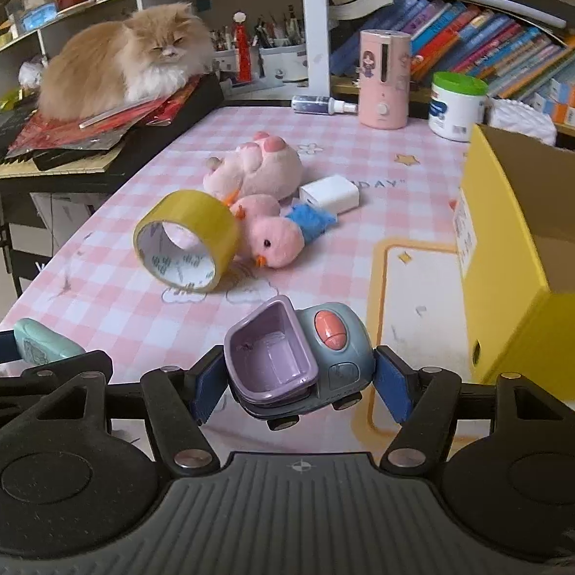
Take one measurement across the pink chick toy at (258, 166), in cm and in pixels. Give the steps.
Real size ≈ 9.4 cm
Edges: (211, 171), (301, 162)
Size in pixels = √((301 - 211)² + (171 - 162)²) = 90 px
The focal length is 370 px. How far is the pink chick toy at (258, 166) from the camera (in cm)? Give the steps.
Distance from the camera = focal length × real size / size in pixels = 370 × 9.4 / 90 = 38.6 cm
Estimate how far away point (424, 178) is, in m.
0.441
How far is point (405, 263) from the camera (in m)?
0.331
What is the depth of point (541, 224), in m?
0.338
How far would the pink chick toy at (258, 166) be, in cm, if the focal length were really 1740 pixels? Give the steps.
Distance from the camera = focal length × real size / size in pixels = 1740 × 9.4 / 90 = 181.7 cm
